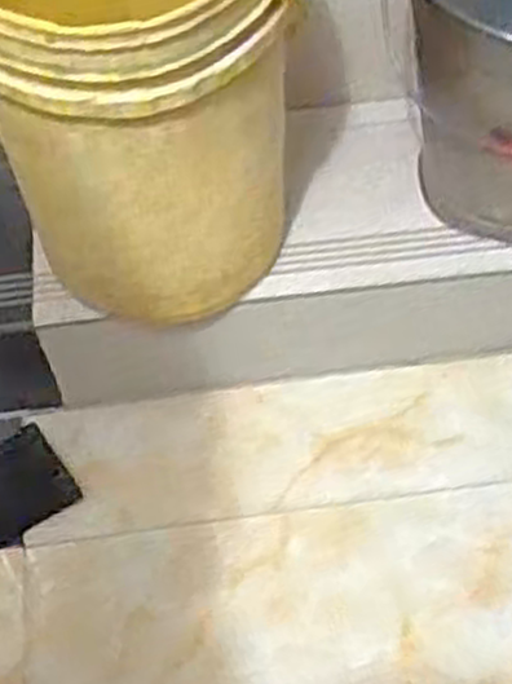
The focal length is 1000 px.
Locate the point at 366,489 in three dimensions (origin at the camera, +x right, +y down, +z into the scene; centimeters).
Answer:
(12.1, 16.2, 108.6)

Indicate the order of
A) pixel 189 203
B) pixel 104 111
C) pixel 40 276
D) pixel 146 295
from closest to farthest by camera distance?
pixel 104 111 → pixel 189 203 → pixel 146 295 → pixel 40 276

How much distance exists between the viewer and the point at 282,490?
1.090m

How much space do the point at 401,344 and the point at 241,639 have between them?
0.394m

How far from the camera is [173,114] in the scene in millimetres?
820

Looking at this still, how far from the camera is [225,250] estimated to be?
0.959 m

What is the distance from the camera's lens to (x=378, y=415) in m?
1.141

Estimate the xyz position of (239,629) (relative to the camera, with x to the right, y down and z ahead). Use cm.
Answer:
(-1.7, 29.4, 100.2)

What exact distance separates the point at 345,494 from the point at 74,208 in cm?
42.0

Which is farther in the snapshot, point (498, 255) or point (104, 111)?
point (498, 255)

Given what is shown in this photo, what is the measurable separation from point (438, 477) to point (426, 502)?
34mm

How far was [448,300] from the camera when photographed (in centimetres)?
114.0

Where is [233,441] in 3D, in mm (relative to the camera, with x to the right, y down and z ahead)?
(-26, 114, 1136)

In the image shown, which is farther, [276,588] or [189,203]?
[276,588]

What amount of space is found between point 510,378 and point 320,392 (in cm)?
22.0

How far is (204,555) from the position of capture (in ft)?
3.435

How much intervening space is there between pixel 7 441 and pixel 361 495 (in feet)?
1.320

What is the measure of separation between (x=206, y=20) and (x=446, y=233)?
16.33 inches

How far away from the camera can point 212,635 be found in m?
0.999

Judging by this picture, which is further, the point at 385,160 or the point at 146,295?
the point at 385,160

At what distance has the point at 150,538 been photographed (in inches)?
41.94

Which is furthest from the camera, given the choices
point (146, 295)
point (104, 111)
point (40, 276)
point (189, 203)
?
point (40, 276)

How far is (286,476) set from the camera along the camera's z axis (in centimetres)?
110.2
